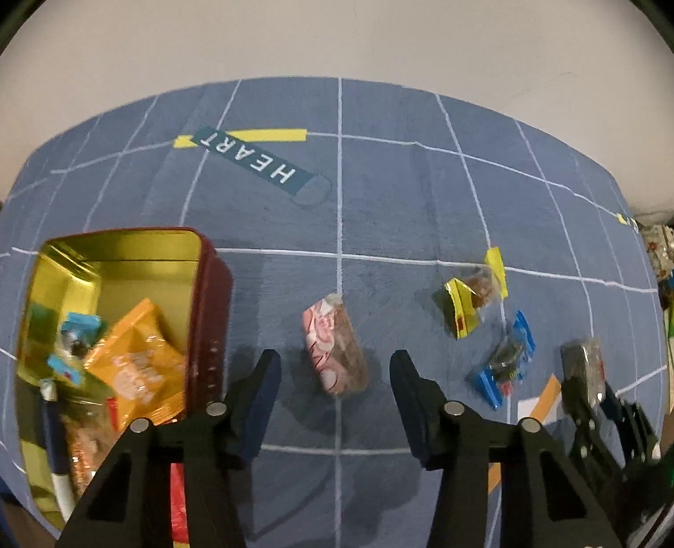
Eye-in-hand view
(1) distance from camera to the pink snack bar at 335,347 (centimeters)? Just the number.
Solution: 13.1
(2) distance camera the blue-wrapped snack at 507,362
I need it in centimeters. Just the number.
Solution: 14.3
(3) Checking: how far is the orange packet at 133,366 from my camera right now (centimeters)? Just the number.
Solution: 11.3
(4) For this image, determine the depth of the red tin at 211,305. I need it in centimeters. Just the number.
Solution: 13.6
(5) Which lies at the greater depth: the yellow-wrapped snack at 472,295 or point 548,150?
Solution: point 548,150
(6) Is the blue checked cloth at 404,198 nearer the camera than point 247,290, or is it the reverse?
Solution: point 247,290
